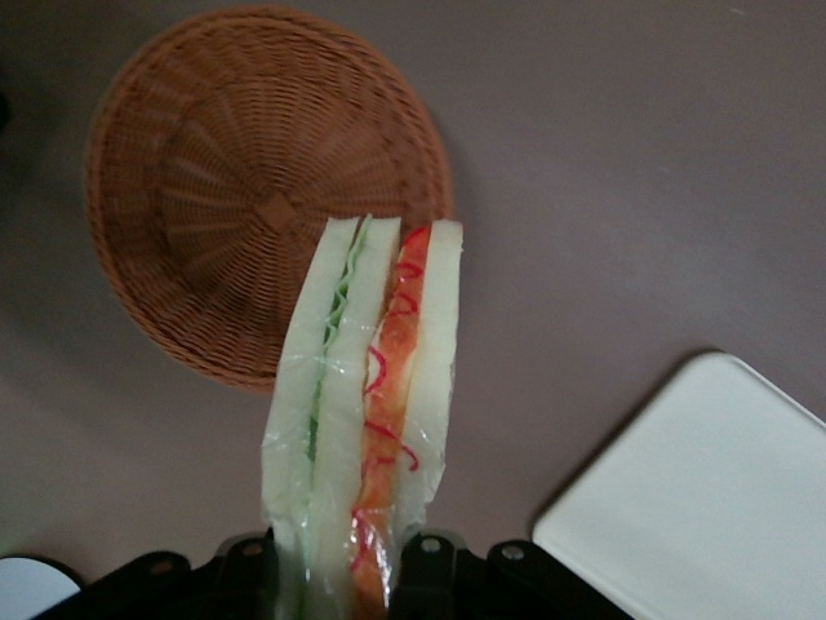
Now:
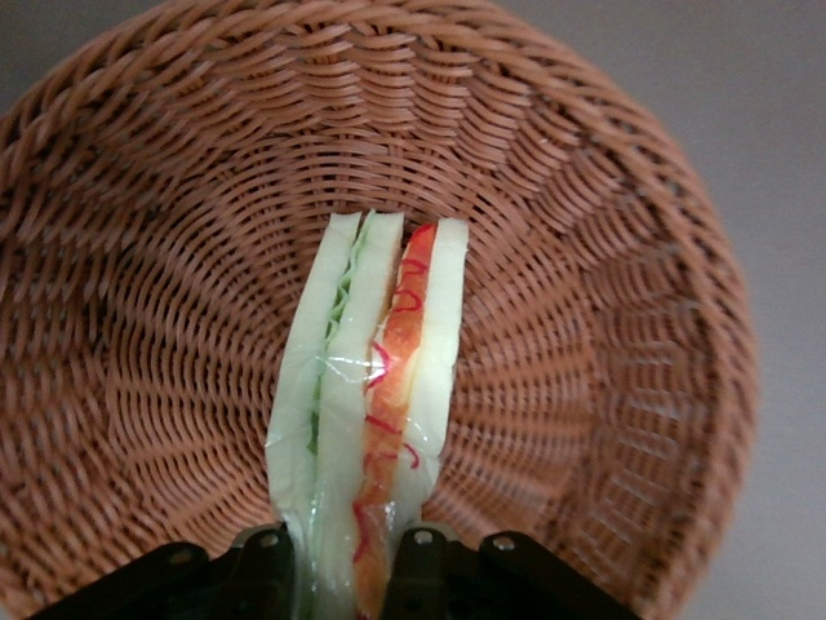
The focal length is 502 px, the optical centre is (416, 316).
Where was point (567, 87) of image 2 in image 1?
[316, 33]
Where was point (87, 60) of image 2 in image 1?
[125, 71]
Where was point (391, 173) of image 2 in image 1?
[270, 94]
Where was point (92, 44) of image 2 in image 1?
[126, 64]
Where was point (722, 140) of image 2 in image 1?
[433, 37]
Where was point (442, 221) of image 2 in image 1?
moved
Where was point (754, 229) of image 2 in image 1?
[463, 80]
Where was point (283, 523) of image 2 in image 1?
on the gripper
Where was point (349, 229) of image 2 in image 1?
moved
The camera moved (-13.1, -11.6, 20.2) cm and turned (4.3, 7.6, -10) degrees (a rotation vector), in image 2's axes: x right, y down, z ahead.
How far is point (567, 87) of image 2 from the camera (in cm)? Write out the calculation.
In image 1: (316, 33)
Lens distortion: small
With the camera's turn undone = (316, 33) rotated by (-4.3, -7.6, 10) degrees = (298, 55)
Disparity in x = 298 - 567 = -269 px
Pixels from centre = 298 - 416 = -118 px
Depth = (focal length * move right - pixels from centre * move ahead) / disparity = (502 * (-13.1) - (-118) * 20.2) / (-269) = (-6576.2 - (-2383.6)) / (-269) = -4192.6 / (-269) = 15.6 cm
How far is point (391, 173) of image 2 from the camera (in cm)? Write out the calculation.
In image 1: (270, 94)
Lens distortion: small
With the camera's turn undone = (270, 94) rotated by (-4.3, -7.6, 10) degrees = (240, 101)
Disparity in x = 240 - 391 = -151 px
Pixels from centre = 240 - 416 = -176 px
Depth = (focal length * move right - pixels from centre * move ahead) / disparity = (502 * (-13.1) - (-176) * 20.2) / (-151) = (-6576.2 - (-3555.2)) / (-151) = -3021 / (-151) = 20.0 cm
